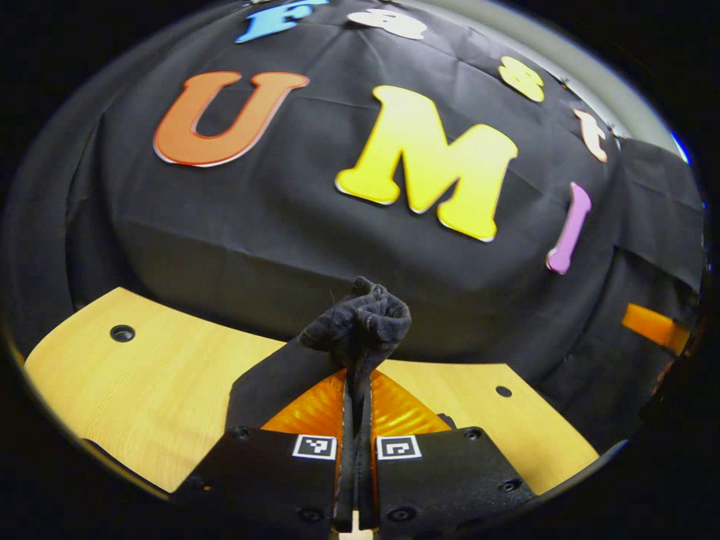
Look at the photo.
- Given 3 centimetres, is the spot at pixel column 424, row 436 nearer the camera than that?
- no
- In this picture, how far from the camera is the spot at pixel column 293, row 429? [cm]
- 6.8 centimetres
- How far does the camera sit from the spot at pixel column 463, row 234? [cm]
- 44.7 centimetres
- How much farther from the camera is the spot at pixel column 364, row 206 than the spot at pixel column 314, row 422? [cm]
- 33.0 centimetres
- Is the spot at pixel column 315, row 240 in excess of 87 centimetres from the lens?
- no
